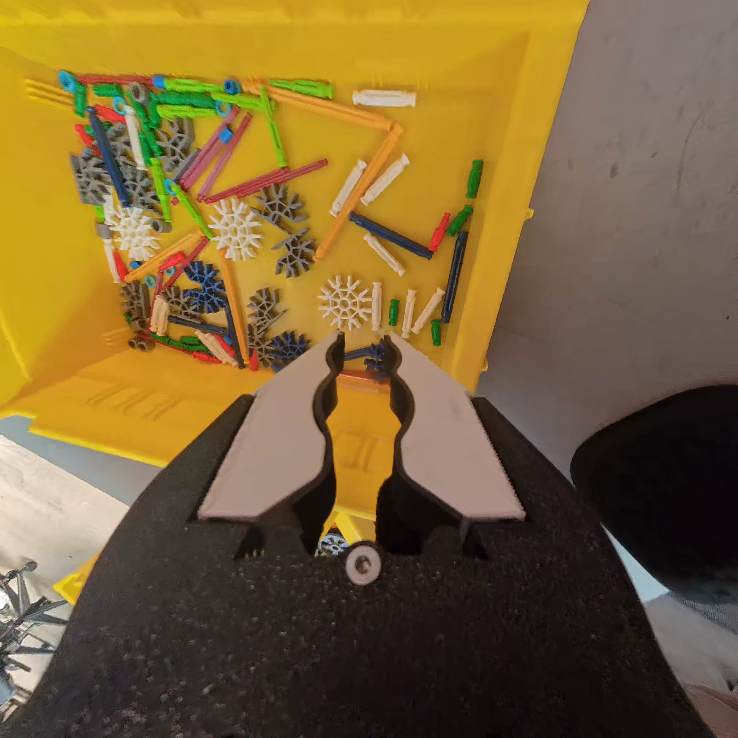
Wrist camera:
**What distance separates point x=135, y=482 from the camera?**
Seen from the camera, point x=135, y=482 lies at a depth of 14.6 in.

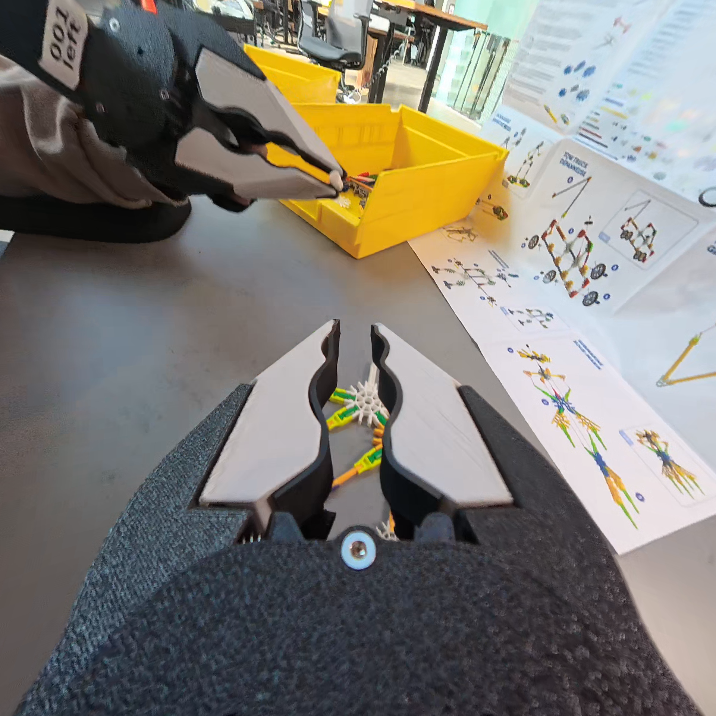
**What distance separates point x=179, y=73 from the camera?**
Seen from the camera, point x=179, y=73 lies at a depth of 7.1 in.

